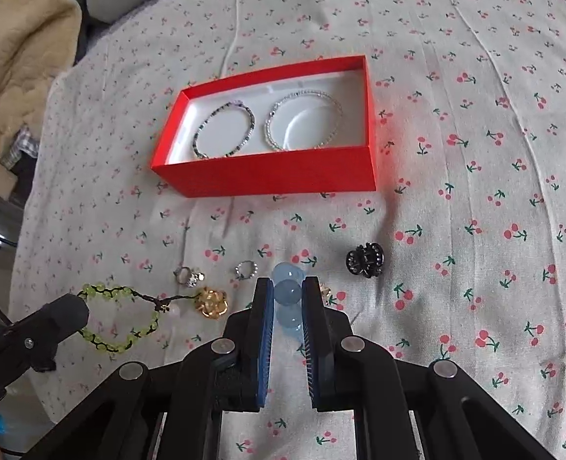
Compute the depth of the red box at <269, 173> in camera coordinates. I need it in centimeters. 21.7cm.
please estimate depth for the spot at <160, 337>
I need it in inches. 9.1in.
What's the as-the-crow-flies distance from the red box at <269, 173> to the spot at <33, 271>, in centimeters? 44.5cm.
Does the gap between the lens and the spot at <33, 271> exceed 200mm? Yes.
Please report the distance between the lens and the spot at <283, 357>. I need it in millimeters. 193mm.
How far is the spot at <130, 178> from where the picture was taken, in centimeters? 31.6cm.
